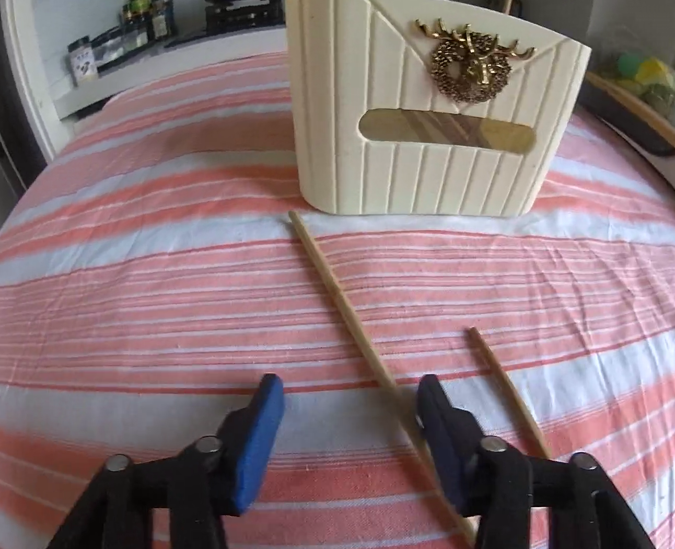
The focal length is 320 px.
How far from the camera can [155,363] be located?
12.4 centimetres

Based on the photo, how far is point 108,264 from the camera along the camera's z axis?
6.36 inches

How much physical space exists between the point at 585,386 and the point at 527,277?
0.067 meters

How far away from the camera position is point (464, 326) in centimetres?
13.5

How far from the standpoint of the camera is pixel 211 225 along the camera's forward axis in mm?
178

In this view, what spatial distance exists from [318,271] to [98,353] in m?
0.121

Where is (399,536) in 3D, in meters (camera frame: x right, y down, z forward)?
(0.020, 0.088, 0.081)

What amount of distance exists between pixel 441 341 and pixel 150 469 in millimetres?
118

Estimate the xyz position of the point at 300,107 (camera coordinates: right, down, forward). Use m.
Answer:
(-0.019, -0.081, 0.142)

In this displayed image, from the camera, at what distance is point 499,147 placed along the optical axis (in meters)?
0.145

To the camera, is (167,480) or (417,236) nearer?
(167,480)

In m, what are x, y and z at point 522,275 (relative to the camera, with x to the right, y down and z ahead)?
(0.099, -0.001, 0.154)

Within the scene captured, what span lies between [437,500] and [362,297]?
91mm

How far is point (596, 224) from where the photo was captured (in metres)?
0.185

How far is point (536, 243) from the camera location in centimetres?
16.9

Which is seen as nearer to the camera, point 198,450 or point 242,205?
point 198,450

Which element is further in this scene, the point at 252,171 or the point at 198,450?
the point at 252,171

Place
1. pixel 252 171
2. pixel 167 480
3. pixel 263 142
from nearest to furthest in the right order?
pixel 167 480 → pixel 252 171 → pixel 263 142

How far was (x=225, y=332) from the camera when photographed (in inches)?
5.29

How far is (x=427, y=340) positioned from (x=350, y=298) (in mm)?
38

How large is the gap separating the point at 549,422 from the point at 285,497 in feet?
0.361

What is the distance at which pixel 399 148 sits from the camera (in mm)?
149

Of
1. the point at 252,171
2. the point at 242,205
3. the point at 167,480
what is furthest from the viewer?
the point at 252,171
